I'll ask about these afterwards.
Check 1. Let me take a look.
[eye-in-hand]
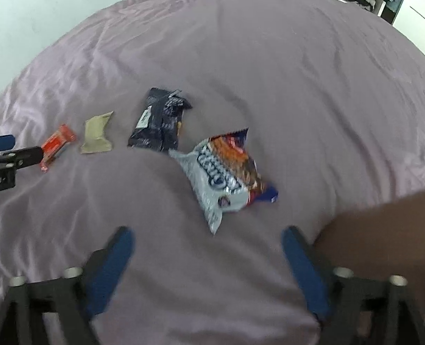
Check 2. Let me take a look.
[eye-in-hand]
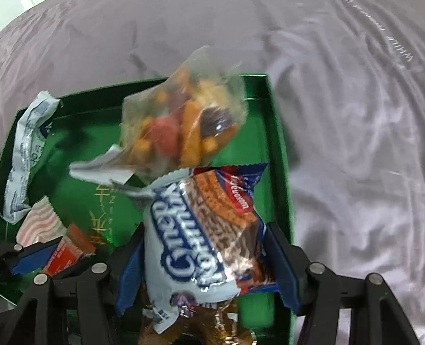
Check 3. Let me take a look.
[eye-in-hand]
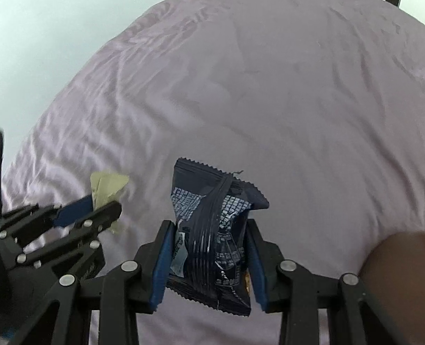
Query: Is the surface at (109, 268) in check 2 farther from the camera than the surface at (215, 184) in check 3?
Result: no
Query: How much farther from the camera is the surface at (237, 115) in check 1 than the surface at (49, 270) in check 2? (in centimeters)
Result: 12.7 cm
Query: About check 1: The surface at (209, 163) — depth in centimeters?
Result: 17.8 cm
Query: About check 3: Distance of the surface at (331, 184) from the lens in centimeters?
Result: 21.6 cm
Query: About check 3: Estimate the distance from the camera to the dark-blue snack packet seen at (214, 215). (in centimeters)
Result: 9.4 cm
